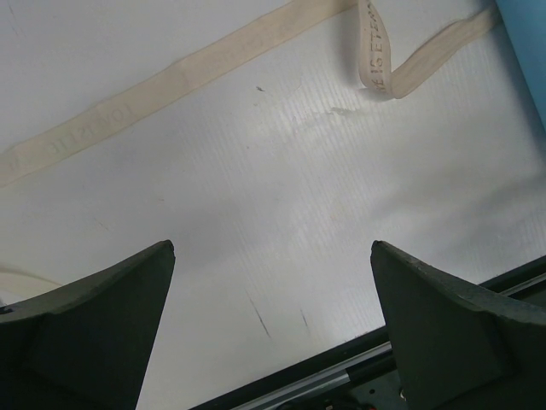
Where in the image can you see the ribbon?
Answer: (171, 81)
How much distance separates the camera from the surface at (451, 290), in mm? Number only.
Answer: 87
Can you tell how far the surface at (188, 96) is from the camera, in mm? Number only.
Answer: 279
